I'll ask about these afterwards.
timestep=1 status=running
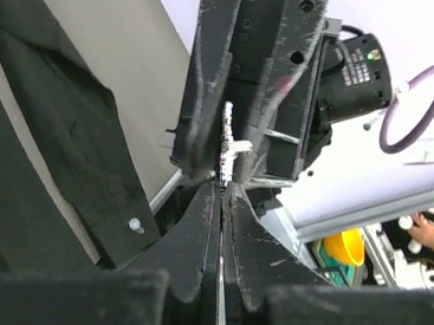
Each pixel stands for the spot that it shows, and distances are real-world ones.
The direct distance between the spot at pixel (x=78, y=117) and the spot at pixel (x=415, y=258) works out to 131 cm.
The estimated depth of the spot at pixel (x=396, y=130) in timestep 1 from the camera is 42 cm.
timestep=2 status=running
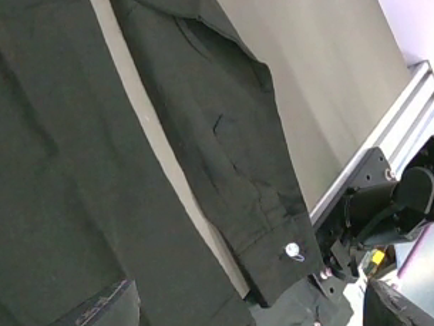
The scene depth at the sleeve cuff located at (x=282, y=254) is 48 cm.
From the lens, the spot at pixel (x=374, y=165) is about 62 cm away.
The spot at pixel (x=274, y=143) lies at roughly 51 cm from the camera.
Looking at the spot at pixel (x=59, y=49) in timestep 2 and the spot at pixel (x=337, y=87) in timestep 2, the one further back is the spot at pixel (x=337, y=87) in timestep 2.
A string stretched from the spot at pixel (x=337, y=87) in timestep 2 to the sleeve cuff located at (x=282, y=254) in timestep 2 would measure 23 cm.
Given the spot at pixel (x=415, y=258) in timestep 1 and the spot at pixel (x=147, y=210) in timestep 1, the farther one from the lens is the spot at pixel (x=415, y=258) in timestep 1.
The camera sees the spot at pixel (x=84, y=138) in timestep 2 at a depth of 39 cm.
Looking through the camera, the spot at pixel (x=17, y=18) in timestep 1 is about 46 cm away.
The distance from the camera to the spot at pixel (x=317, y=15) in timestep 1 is 23 cm.
